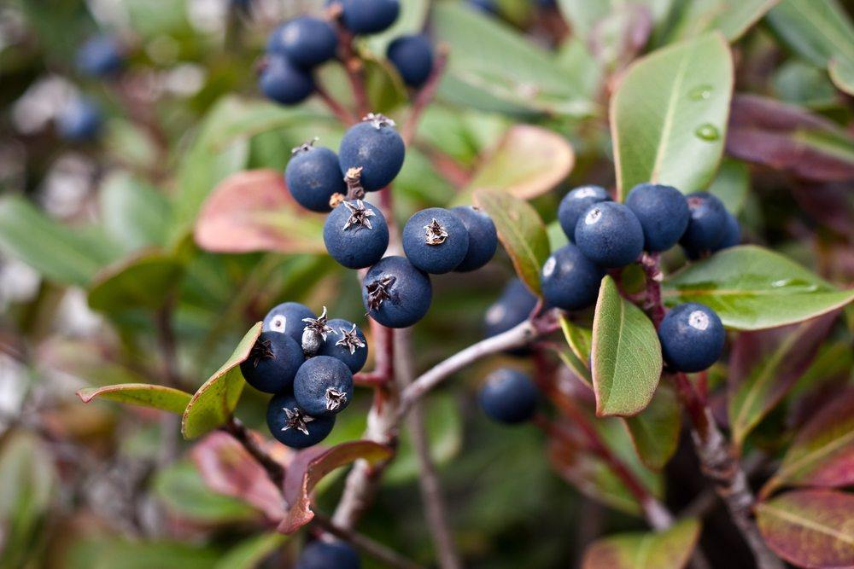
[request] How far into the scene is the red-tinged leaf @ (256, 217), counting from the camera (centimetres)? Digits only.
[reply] 21.8
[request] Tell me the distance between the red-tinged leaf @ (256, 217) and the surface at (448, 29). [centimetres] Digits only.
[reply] 6.6
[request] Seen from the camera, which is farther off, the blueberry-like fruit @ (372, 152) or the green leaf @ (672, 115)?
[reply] green leaf
